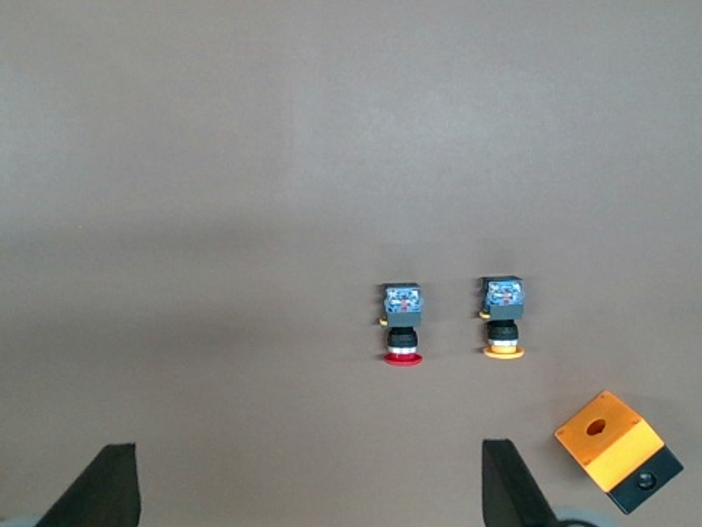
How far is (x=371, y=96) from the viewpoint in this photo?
54.9cm

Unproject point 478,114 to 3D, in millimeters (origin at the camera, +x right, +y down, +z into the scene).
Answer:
(122, -143, 555)

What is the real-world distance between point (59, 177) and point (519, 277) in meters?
0.455

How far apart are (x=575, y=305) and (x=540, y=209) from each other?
10.3 cm

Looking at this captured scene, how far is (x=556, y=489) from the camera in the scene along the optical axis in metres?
0.618

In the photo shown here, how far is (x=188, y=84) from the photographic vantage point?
541 millimetres

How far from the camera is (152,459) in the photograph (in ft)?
1.959

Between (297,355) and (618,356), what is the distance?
1.065ft

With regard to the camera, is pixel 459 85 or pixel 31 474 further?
pixel 31 474

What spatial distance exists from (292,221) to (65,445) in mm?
323

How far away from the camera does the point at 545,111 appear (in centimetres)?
55.6

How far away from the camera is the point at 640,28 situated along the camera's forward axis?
1.790 feet

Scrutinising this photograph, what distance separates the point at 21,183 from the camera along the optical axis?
1.806 feet

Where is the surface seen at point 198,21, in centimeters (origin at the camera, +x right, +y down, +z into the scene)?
(-14.1, -22.4, 53.2)

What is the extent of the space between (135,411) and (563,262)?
0.451m

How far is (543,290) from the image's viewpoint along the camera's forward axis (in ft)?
1.916

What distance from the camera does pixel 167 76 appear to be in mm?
540

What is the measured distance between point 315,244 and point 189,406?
206 millimetres

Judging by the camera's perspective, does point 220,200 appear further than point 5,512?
No

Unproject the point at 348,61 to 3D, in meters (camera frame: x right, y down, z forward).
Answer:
(-0.002, -0.190, 0.543)
